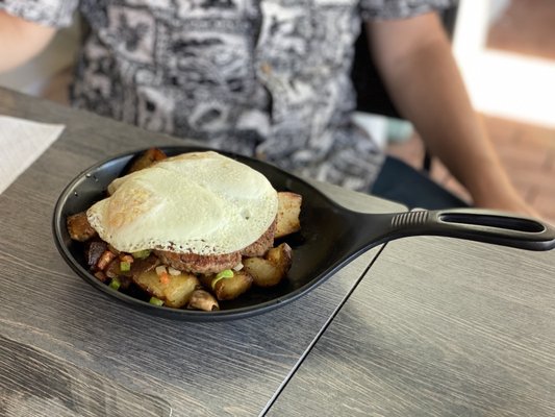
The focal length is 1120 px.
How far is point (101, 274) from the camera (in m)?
0.754
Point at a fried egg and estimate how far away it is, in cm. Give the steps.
Location: (186, 205)
Endpoints: (86, 214), (276, 197)
Span in the image = sqrt((276 - 86)^2 + (214 - 197)^2) = 191 px
Physical span: about 12.8 cm
Depth = focal length * physical span / span in the image = 1120 * 12.8 / 191 = 75.1 cm
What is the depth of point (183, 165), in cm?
78.9
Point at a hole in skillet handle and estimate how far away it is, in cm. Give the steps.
Location: (495, 222)
Endpoints: (439, 216), (545, 227)
Span in the image = sqrt((545 - 439)^2 + (227 - 216)^2) = 107 px
Physical span: about 7.1 cm
Depth = focal length * physical span / span in the image = 1120 * 7.1 / 107 = 74.3 cm
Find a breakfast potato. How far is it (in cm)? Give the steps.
Location: (168, 287)
Endpoints: (133, 280), (194, 290)
Span in the image = sqrt((194 - 133)^2 + (290 - 280)^2) = 62 px
Physical span: about 4.0 cm
Depth = focal length * physical span / span in the image = 1120 * 4.0 / 62 = 72.3 cm
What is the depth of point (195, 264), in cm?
73.6
